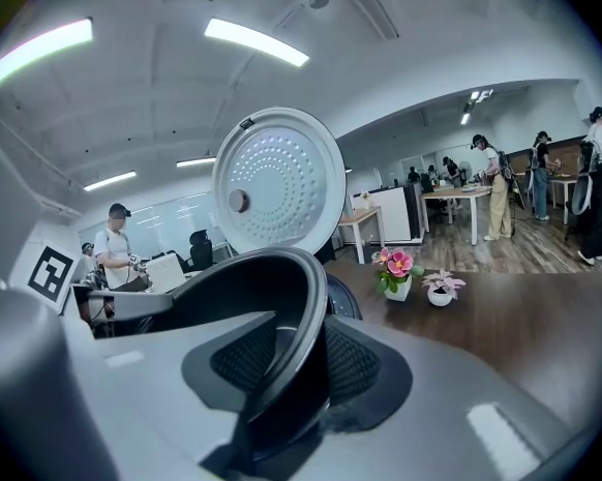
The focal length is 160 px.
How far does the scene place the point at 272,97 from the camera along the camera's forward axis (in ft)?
8.663

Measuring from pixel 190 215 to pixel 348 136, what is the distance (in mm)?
4336

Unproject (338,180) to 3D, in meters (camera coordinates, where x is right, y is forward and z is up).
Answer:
(0.049, 0.191, 0.077)

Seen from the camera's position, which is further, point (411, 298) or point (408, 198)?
point (408, 198)

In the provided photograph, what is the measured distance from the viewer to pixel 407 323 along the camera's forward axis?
0.967ft

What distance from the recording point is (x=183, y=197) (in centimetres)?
368.2

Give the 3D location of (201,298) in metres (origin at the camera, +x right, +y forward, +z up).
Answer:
(-0.124, 0.169, -0.073)

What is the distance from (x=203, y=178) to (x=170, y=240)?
2010mm

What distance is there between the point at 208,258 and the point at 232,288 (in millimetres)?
2039

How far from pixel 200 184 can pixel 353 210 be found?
4300 mm

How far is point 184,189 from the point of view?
3.684m

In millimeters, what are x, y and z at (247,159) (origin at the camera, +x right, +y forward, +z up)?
(-96, 254, 145)

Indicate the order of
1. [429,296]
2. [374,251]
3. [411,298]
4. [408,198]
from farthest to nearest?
[374,251] > [408,198] > [411,298] > [429,296]

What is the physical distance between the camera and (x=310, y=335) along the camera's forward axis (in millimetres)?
90

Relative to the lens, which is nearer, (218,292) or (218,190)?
(218,292)

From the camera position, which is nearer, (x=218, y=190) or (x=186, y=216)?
(x=218, y=190)

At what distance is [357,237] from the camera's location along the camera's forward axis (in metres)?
1.899

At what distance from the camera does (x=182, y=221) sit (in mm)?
3678

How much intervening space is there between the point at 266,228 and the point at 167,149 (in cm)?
485.4

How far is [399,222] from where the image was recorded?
7.414 feet

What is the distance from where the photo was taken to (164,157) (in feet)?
10.344

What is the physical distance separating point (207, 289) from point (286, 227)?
0.146 metres

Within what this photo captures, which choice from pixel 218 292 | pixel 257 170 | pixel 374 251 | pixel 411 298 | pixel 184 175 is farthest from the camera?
pixel 184 175
